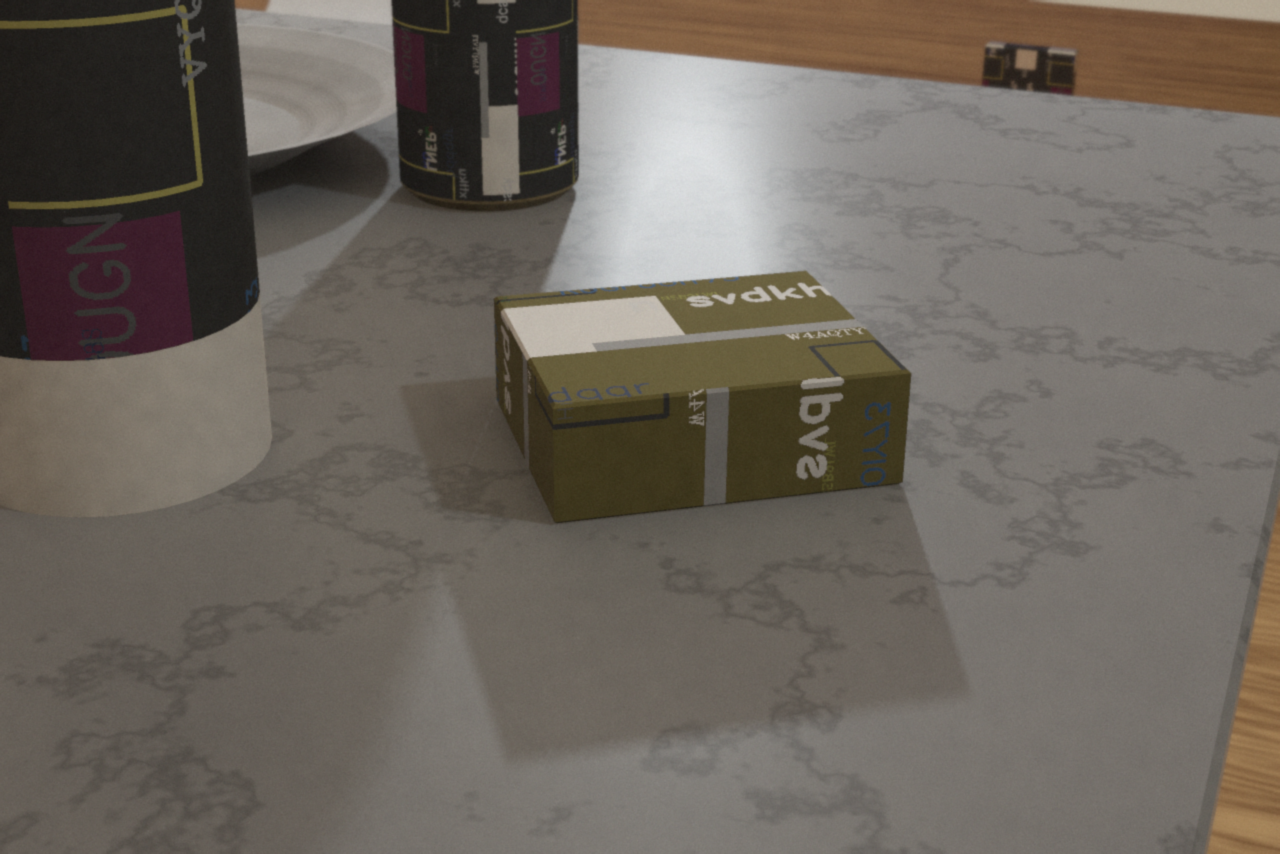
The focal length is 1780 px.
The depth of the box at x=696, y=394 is 0.415 metres.
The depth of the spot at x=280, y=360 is 0.509 metres.
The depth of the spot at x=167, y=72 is 0.390 metres.
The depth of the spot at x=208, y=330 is 0.419 metres.
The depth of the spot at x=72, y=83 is 0.379 metres.
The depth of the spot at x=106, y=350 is 0.405 metres.
